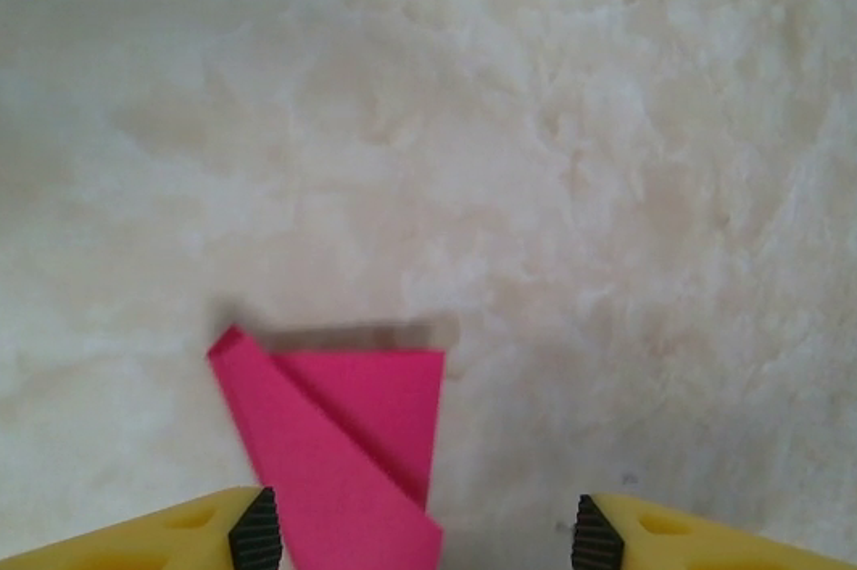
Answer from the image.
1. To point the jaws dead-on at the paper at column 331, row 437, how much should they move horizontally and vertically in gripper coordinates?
3.0 centimeters left, then 5.7 centimeters down
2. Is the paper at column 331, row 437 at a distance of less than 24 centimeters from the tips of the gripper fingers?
Yes
